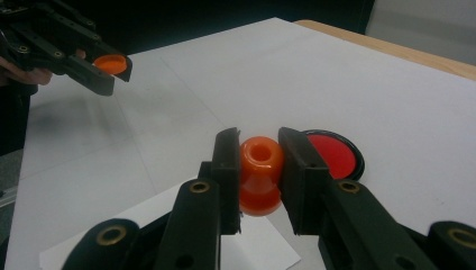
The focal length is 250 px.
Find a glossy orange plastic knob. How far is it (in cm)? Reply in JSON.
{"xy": [259, 151], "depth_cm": 9.5}
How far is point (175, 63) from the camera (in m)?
0.408
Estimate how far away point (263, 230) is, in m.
0.175
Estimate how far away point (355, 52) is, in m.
0.396
